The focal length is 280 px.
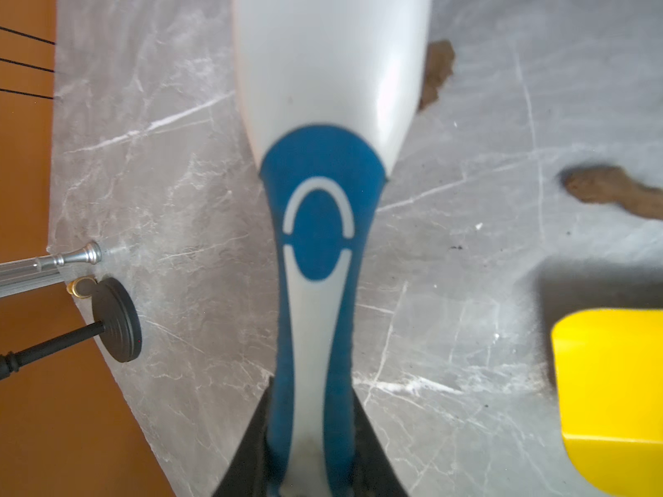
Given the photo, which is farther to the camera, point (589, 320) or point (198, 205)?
point (198, 205)

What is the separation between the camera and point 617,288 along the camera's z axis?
122 mm

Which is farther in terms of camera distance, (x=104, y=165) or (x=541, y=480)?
(x=104, y=165)

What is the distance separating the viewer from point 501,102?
5.00 inches

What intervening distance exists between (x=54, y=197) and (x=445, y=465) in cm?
62.6

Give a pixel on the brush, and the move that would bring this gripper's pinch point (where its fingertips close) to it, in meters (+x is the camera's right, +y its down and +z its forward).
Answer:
(318,215), offset (0.004, -0.055, -0.042)

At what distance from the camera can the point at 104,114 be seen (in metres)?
0.299

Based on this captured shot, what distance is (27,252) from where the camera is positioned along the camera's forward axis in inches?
19.44

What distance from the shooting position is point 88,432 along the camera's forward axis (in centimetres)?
43.0

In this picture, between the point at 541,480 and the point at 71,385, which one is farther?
the point at 71,385

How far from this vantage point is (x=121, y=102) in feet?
0.907

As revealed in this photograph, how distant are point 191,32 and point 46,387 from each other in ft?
1.873

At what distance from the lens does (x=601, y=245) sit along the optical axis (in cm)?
12.1

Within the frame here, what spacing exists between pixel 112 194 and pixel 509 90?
403 mm

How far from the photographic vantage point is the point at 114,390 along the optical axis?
0.483 m

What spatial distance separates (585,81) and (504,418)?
148mm

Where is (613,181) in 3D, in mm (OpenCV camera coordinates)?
(103, -23, 110)

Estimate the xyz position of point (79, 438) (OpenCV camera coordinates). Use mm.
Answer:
(-403, 285, 419)
